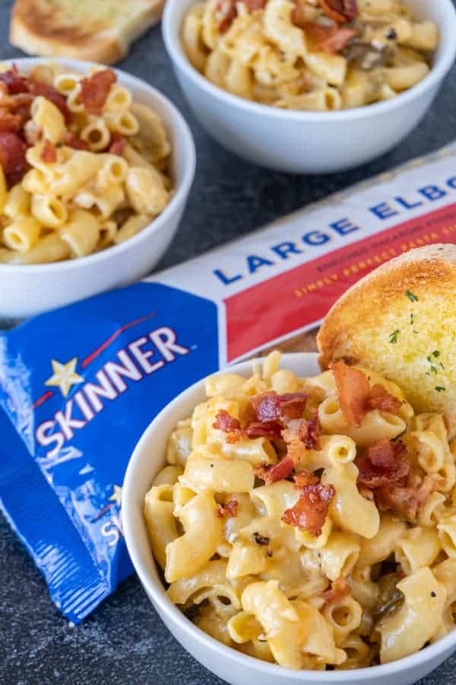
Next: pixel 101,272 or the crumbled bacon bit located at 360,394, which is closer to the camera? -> crumbled bacon bit located at 360,394
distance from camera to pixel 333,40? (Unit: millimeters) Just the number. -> 619
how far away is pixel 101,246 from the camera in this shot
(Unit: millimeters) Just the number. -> 595
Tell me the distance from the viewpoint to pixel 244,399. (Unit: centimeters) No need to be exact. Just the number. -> 48
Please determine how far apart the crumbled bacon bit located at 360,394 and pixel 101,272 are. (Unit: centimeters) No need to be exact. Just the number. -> 16
